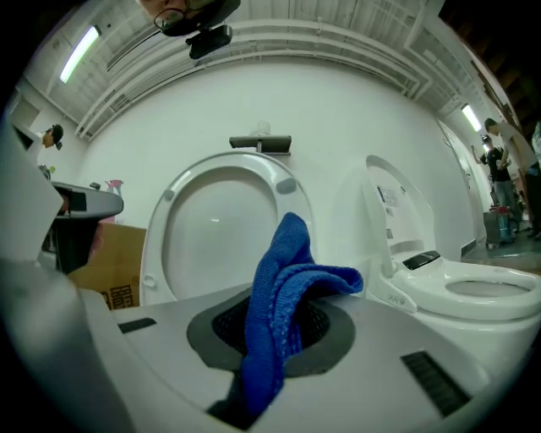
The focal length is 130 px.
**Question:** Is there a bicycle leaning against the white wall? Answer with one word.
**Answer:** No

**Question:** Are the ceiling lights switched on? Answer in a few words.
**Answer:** Yes, they're lit.

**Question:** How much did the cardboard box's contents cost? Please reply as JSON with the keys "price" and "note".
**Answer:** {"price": null, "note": "The photo doesn't show what the contents cost."}

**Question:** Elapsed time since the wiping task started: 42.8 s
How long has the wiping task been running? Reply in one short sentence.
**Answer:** The wiping task has been running for 42.8 s.

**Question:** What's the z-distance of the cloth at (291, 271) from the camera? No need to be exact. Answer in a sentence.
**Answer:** The depth is 0.08 meters.

